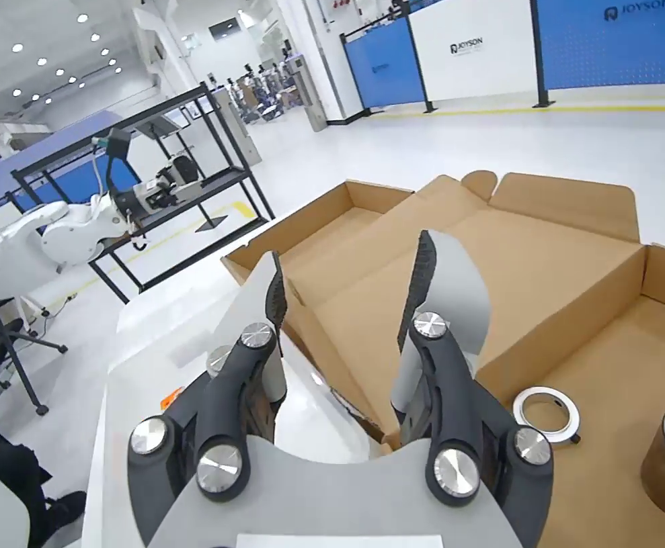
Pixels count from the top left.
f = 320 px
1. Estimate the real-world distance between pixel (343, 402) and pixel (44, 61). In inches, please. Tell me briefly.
The 3D distance between pixel (343, 402) and pixel (44, 61) comes to 283.7 in.
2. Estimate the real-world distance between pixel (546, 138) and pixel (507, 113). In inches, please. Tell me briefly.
The 3D distance between pixel (546, 138) and pixel (507, 113) comes to 29.2 in.
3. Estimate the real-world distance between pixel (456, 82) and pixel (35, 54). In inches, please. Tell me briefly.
The 3D distance between pixel (456, 82) and pixel (35, 54) comes to 242.8 in.
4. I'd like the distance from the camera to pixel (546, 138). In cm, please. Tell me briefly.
The camera sees pixel (546, 138) at a depth of 200.7 cm.
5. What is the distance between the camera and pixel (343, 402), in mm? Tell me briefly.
Seen from the camera, pixel (343, 402) lies at a depth of 252 mm.
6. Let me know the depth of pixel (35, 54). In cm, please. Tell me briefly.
Measured from the camera, pixel (35, 54) is 469.6 cm away.
